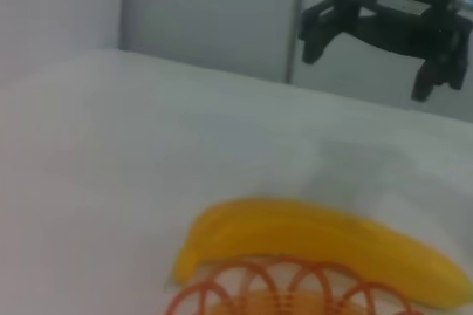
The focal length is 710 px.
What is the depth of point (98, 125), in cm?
66.9
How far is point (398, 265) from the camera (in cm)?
45.0
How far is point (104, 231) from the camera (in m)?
0.483
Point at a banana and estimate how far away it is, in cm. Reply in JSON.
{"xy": [326, 237], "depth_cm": 46.9}
